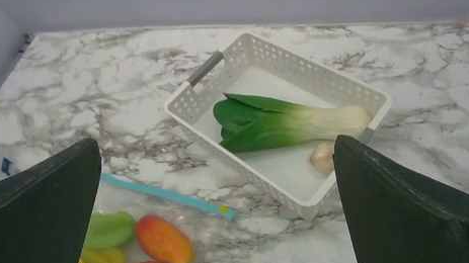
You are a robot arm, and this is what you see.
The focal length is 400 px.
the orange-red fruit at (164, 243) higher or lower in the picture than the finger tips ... lower
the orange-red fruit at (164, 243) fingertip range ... 43.8cm
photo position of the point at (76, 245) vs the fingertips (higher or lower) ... lower
